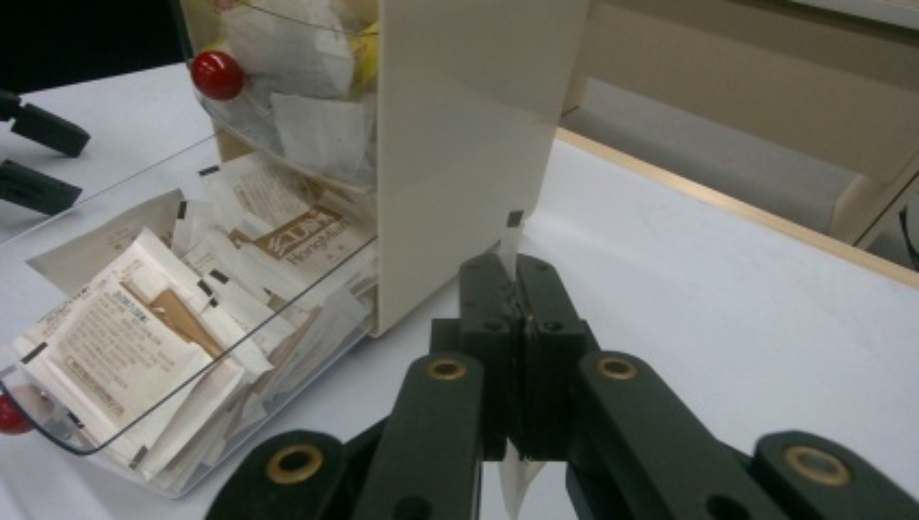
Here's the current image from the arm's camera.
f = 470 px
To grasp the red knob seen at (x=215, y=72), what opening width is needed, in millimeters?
18 mm
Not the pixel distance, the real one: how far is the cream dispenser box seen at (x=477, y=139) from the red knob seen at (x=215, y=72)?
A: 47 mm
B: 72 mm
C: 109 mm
C
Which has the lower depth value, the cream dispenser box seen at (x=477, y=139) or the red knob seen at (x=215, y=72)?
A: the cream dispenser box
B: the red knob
B
